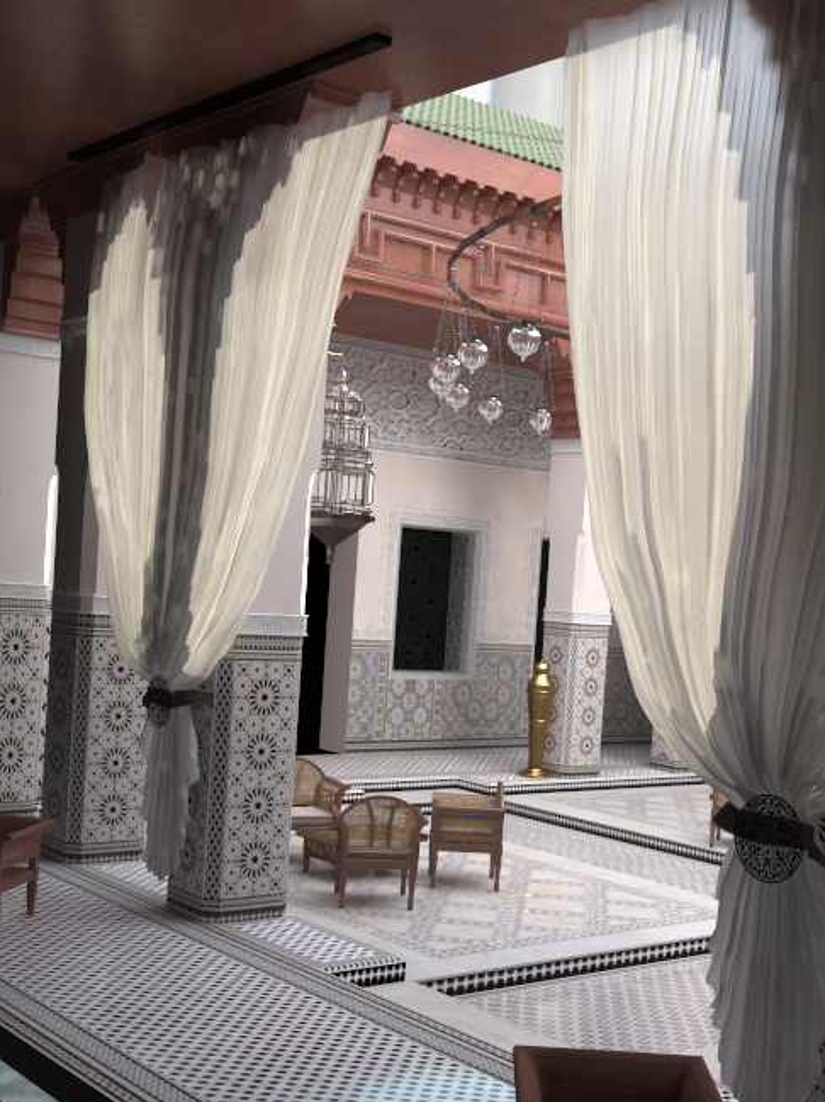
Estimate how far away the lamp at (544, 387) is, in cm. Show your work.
Edge pixels: (543, 338), (539, 436)
Real size ~ 34.7 cm
Apparent size = sqrt((543 - 539)**2 + (436 - 338)**2) = 98 px
Focal length ~ 1510 px
Depth = focal length * real size / apparent size = 1510 * 34.7 / 98 = 534.7 cm
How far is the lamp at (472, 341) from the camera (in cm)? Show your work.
Edge pixels: (476, 244), (476, 372)
Real size ~ 32.7 cm
Apparent size = 372 - 244 = 128 px
Depth = focal length * real size / apparent size = 1510 * 32.7 / 128 = 385.8 cm
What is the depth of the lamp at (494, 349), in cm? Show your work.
Edge pixels: (490, 321), (490, 426)
Real size ~ 35.5 cm
Apparent size = 426 - 321 = 105 px
Depth = focal length * real size / apparent size = 1510 * 35.5 / 105 = 510.5 cm
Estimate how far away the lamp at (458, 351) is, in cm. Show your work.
Edge pixels: (458, 305), (458, 411)
Real size ~ 33.6 cm
Apparent size = 411 - 305 = 106 px
Depth = focal length * real size / apparent size = 1510 * 33.6 / 106 = 478.6 cm
